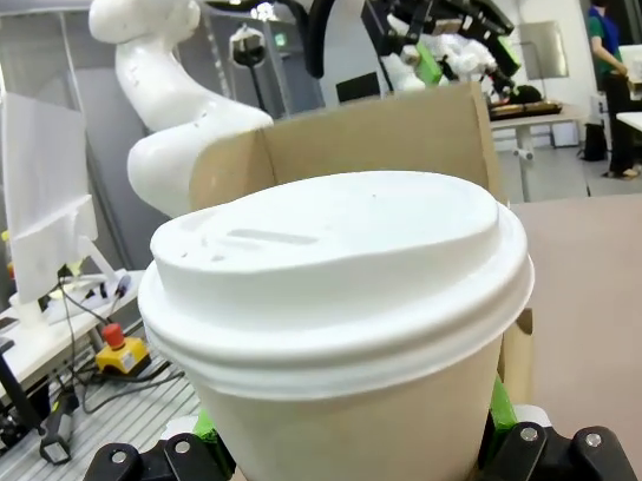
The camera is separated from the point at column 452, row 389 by 7 cm.
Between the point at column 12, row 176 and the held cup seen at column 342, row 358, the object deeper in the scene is the point at column 12, row 176.
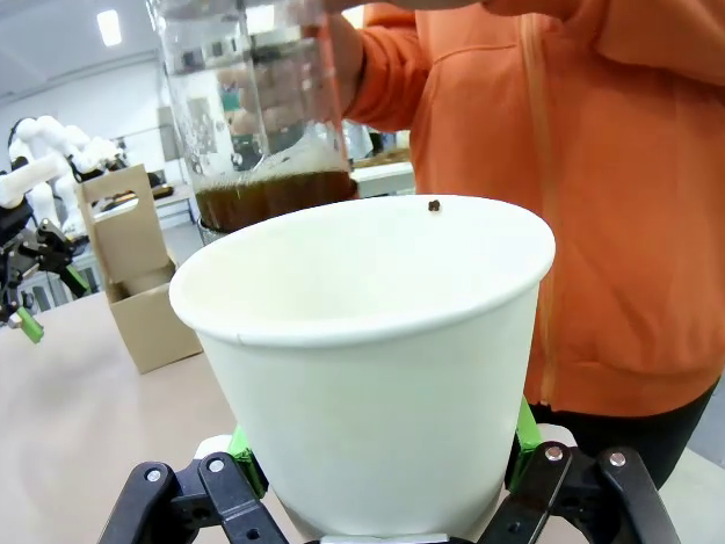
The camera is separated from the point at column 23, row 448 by 31 cm.
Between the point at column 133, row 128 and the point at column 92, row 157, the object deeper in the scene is the point at column 133, row 128.
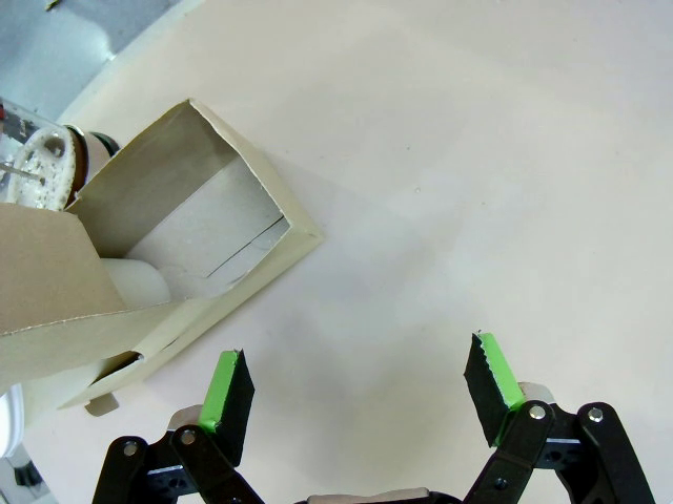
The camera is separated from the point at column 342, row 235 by 24 cm.
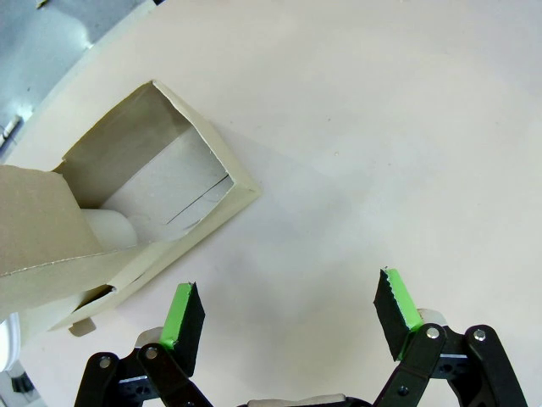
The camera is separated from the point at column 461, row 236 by 22 cm.
